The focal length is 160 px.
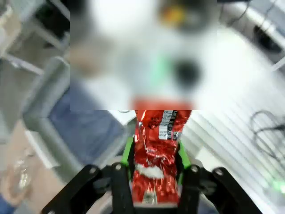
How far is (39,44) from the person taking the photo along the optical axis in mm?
1562

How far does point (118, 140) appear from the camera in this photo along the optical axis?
40.1 cm

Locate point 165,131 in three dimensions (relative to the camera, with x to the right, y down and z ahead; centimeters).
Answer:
(1.8, 1.8, 12.6)

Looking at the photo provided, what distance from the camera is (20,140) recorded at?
1.616ft

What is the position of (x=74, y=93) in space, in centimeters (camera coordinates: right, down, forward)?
(-20.8, -4.7, 46.2)

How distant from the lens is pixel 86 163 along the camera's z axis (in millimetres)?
417

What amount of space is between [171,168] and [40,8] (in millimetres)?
1718

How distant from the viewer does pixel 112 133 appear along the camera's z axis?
1.372ft

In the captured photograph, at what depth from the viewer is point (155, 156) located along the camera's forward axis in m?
0.126

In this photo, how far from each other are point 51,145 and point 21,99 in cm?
158.4

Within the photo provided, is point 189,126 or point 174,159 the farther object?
point 189,126

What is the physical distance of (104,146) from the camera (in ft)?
1.356

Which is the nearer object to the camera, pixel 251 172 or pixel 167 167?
pixel 167 167

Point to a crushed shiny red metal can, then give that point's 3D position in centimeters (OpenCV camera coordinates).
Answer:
(155, 156), at (1.1, 3.8, 12.6)

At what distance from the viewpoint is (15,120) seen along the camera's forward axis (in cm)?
148.0

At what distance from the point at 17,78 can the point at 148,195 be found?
2.174 m

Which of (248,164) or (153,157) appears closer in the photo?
(153,157)

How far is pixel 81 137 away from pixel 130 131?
15.4cm
